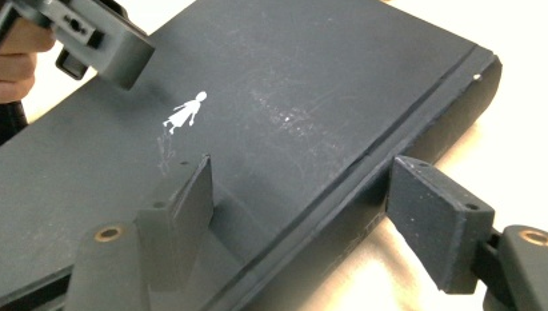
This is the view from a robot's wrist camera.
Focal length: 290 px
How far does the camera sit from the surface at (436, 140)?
About 120 mm.
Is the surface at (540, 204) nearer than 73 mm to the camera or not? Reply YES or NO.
NO.
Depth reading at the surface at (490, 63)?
About 122 mm.
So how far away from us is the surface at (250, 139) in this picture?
About 130 mm.
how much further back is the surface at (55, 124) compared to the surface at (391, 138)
About 53 mm.
